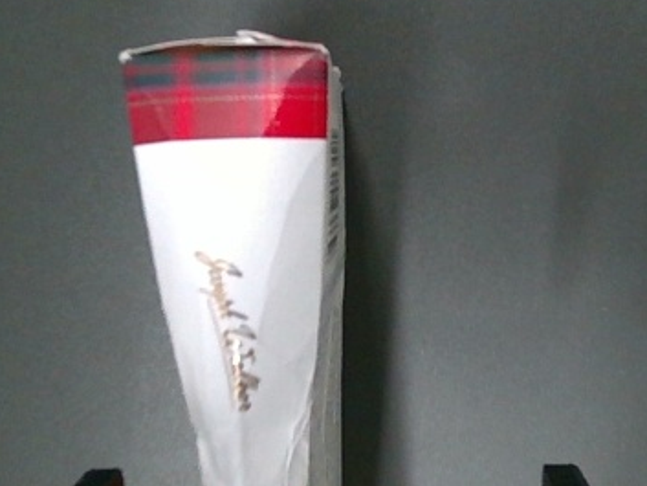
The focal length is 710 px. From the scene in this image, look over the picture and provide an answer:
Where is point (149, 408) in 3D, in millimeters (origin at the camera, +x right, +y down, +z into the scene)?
(-61, 58, 257)

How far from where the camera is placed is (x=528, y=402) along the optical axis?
24.3 cm

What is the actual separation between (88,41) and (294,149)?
13.6 centimetres

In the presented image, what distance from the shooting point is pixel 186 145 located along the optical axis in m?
0.138

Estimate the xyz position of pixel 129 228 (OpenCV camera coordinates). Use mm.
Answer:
(-66, -5, 249)

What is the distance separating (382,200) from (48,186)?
4.49 inches

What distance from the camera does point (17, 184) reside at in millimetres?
251

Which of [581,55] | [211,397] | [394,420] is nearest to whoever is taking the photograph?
[211,397]

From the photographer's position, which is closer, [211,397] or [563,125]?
[211,397]

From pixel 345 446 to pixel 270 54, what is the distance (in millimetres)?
157

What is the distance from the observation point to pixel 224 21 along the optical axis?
23.7 centimetres

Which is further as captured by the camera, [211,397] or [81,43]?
[81,43]

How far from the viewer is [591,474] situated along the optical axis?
0.244 meters

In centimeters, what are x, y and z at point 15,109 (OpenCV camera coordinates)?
(-10.3, -4.5, 24.8)

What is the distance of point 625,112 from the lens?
227 millimetres

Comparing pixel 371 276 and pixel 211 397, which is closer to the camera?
pixel 211 397

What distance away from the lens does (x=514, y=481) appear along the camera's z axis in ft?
0.811

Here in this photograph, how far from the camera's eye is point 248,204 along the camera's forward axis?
0.137 m

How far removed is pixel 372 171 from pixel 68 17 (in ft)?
0.370

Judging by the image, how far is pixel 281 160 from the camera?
0.137 meters

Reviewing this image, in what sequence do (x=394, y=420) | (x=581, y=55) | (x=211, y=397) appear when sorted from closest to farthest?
(x=211, y=397) → (x=581, y=55) → (x=394, y=420)
